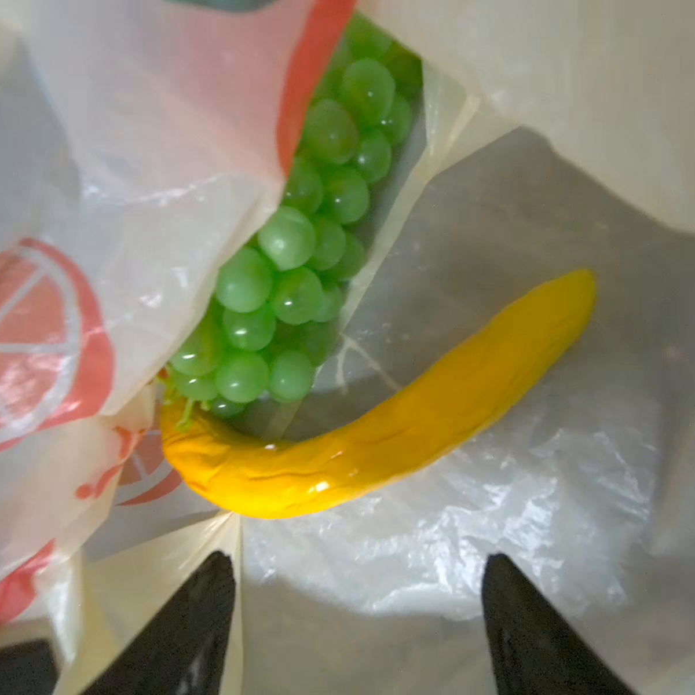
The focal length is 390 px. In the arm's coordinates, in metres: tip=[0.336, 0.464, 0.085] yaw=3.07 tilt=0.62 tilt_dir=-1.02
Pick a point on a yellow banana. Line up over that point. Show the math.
Yellow banana: pixel (369, 445)
Spot straight below the gripper: (420, 485)
Offset right in the image ~ -0.010 m
Offset up in the image ~ 0.019 m
Image right, in the arm's axes = (cos(yaw), sin(yaw)) = (cos(3.07), sin(3.07)) = (-0.997, 0.072)
Image up, in the arm's axes = (-sin(yaw), cos(yaw)) = (-0.072, -0.997)
Move = offset right * image right + offset up * image up = -0.010 * (-0.997, 0.072) + 0.019 * (-0.072, -0.997) = (0.009, -0.020) m
New position = tip + move = (0.336, 0.464) + (0.009, -0.020) = (0.345, 0.444) m
Length of the move = sqrt(0.009**2 + (-0.020)**2) = 0.022 m
Lined up before the move (within 0.02 m)? 0.022 >= 0.02, so no
